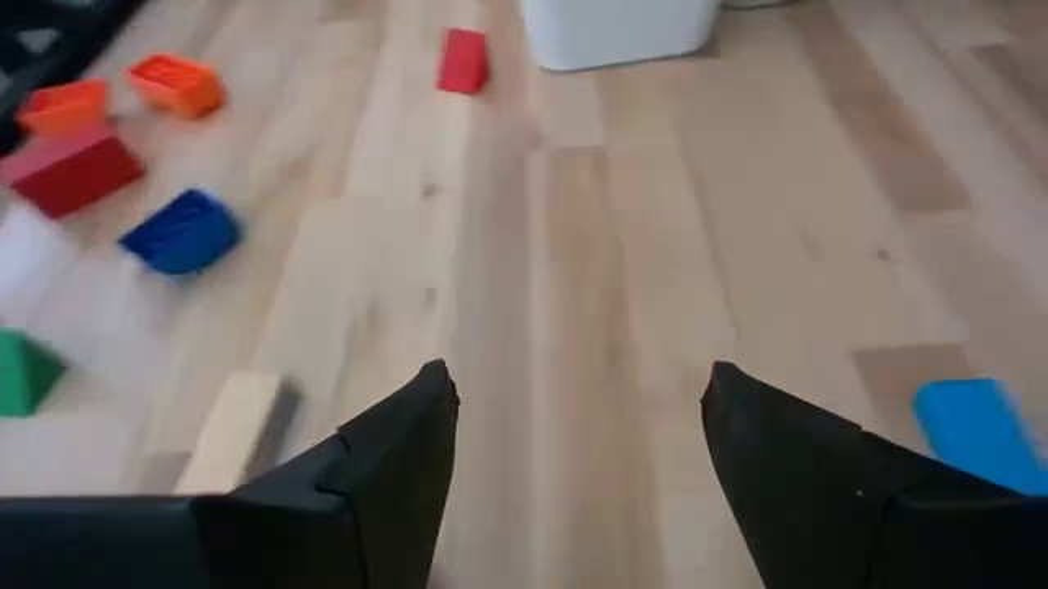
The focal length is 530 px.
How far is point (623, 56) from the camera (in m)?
0.350
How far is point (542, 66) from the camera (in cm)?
35.8
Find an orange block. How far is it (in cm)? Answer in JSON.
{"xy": [176, 82], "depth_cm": 35.8}
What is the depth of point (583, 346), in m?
0.232
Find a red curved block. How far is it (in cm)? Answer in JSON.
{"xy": [464, 66], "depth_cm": 35.0}
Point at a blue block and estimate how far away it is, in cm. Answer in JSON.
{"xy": [187, 236], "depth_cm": 26.4}
